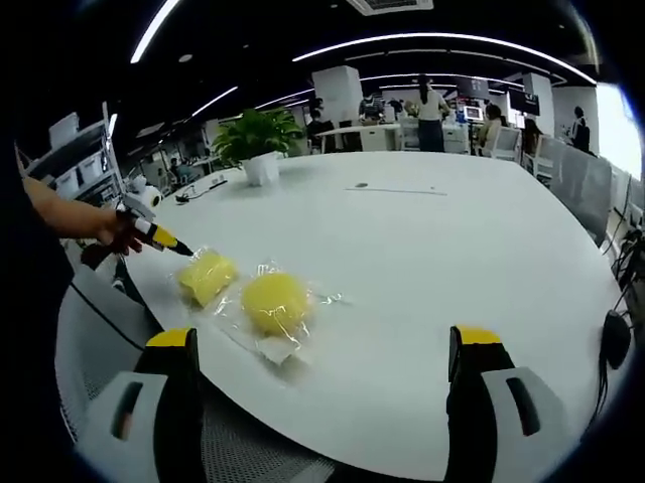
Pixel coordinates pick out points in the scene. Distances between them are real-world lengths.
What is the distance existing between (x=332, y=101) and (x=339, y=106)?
242 mm

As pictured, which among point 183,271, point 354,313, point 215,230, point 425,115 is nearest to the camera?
point 354,313

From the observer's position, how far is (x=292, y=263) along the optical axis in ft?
1.154

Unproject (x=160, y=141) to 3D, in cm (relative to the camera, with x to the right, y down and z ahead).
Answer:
(-455.0, -269.2, 415.0)

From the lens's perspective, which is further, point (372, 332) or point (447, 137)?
point (447, 137)

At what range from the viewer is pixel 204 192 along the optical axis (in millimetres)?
1054

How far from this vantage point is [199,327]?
25.1 cm

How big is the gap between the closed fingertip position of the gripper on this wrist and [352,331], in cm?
10.7

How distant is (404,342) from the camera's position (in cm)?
19.3

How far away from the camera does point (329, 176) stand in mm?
772

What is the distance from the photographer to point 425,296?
0.782 ft

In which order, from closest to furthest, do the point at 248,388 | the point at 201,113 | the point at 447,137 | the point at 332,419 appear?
the point at 332,419, the point at 248,388, the point at 447,137, the point at 201,113

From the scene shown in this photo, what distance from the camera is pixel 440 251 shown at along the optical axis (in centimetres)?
30.4

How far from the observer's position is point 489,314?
0.185 metres

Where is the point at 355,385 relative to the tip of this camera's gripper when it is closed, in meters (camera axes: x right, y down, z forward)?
(0.018, 0.084, 0.036)

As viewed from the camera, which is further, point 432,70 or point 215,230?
point 432,70

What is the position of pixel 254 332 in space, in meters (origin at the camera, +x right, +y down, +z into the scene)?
(-0.087, 0.119, 0.238)

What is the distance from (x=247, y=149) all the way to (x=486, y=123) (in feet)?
8.636

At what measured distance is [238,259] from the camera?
1.293 ft

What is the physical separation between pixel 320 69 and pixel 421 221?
5.759m

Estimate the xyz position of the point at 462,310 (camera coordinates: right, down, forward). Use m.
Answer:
(0.164, 0.087, 0.204)

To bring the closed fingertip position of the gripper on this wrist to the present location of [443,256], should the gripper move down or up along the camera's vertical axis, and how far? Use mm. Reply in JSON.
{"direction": "up", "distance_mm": 27}

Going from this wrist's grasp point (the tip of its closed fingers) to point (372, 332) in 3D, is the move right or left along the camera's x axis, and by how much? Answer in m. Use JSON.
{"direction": "right", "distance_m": 0.042}

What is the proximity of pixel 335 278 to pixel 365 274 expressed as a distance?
0.044 metres

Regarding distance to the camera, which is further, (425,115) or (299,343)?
(425,115)

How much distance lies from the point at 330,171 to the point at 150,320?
78.4cm

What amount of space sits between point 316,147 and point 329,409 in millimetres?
4812
